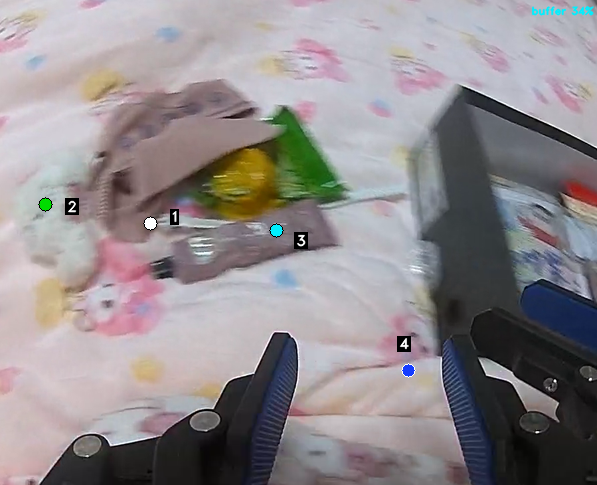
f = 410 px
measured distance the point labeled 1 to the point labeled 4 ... 21.7 cm
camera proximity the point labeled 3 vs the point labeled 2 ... The point labeled 2
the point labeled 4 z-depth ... 27.8 cm
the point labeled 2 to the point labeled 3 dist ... 17.7 cm
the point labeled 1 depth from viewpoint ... 29.0 cm
